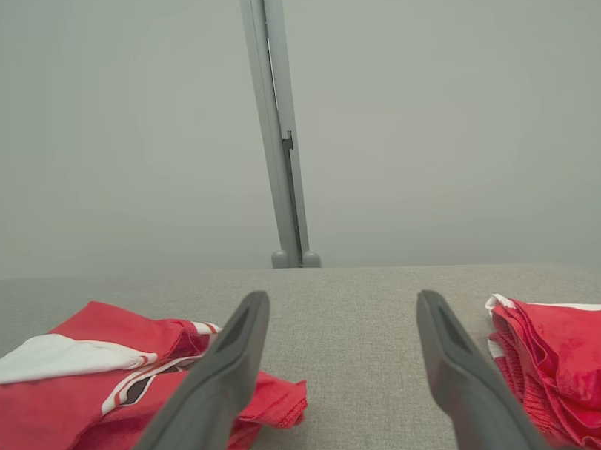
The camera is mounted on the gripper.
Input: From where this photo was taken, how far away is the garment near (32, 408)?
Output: 25.0cm
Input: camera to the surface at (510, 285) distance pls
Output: 41.8cm
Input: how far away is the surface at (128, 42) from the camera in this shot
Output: 74.2cm
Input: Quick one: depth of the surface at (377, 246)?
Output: 80.9cm
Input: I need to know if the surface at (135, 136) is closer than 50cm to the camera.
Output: No
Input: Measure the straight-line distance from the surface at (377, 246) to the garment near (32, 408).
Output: 66.7cm
